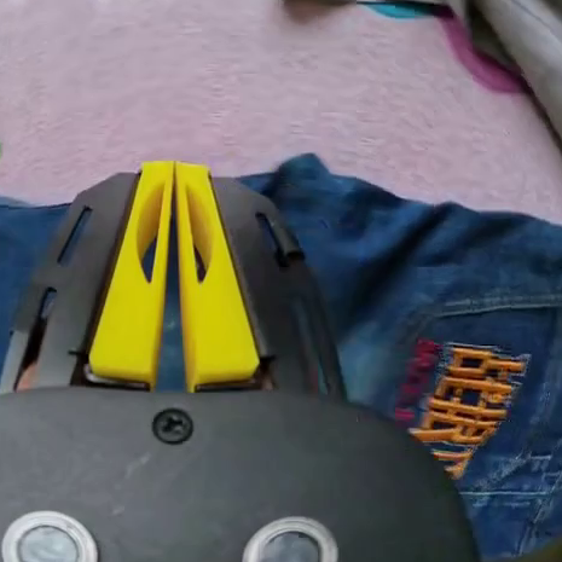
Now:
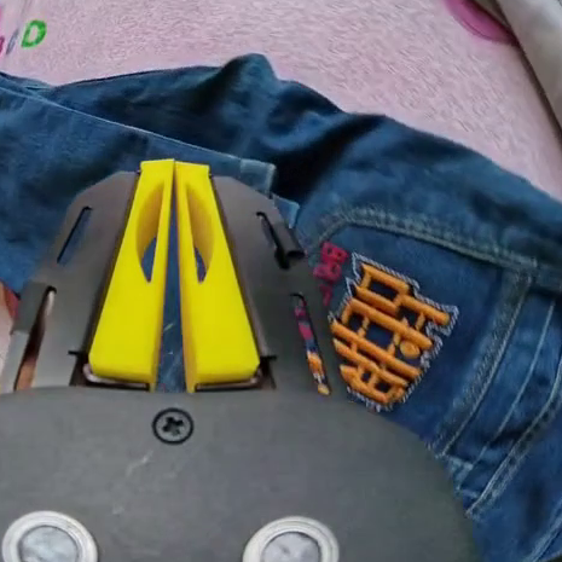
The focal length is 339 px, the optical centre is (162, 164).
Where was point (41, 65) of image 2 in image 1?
[9, 189]
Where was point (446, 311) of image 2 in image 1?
[521, 359]
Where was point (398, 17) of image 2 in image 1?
[418, 84]
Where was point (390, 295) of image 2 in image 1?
[478, 364]
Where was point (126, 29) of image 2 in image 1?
[106, 139]
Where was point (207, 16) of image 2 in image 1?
[207, 113]
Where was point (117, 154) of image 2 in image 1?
hidden
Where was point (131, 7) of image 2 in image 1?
[104, 110]
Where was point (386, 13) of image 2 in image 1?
[406, 82]
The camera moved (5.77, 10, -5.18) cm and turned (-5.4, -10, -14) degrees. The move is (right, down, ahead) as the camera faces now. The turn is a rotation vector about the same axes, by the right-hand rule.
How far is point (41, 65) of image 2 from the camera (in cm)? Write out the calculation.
Same point in image 1: (9, 189)
Lens distortion: too large to triangulate
Depth ≈ 46.3 cm
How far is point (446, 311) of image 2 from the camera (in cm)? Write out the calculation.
Same point in image 1: (521, 359)
Lens distortion: too large to triangulate
Depth ≈ 16.4 cm
